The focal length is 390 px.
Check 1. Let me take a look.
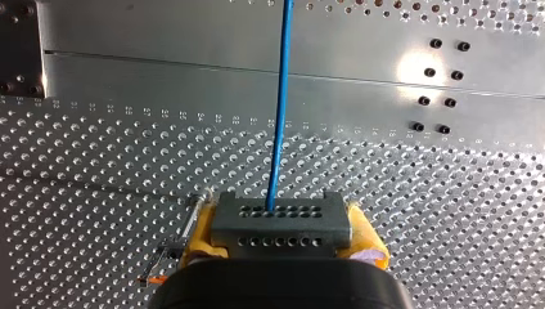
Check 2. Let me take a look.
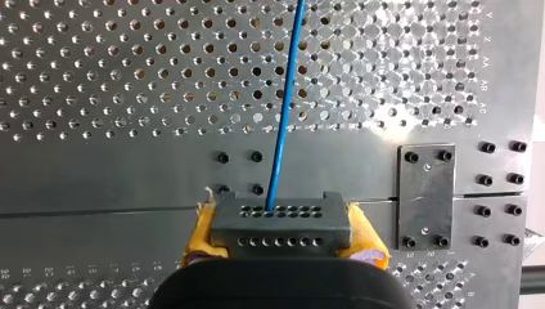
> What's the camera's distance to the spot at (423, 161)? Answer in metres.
0.351 m
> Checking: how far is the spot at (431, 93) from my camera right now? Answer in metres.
0.345 m
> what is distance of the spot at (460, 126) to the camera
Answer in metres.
0.352 m
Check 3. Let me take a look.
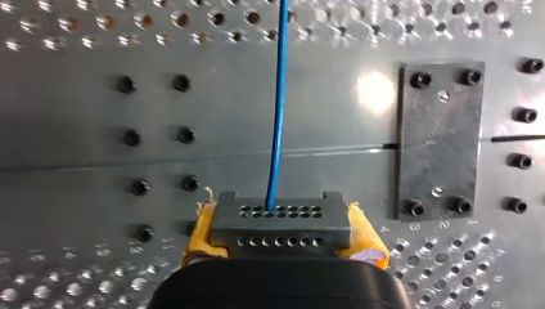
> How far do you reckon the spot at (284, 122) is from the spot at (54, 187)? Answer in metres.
0.142 m
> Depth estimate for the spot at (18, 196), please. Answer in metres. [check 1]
0.465 m
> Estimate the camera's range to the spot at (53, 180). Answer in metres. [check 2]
0.346 m
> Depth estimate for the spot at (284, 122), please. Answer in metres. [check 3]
0.233 m
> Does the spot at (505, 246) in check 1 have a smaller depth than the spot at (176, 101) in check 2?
no
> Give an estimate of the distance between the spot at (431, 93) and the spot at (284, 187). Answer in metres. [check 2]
0.155 m
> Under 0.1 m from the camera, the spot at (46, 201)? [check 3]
no
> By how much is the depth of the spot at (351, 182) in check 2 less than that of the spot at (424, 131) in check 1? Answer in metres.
0.087 m
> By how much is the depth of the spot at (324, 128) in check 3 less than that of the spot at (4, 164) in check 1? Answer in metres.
0.216 m
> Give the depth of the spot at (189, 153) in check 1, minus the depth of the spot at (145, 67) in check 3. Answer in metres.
0.230 m
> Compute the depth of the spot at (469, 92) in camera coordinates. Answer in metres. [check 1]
0.430 m
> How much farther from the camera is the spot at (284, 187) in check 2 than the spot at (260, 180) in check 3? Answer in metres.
0.116 m
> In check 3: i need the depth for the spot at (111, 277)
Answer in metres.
0.246 m
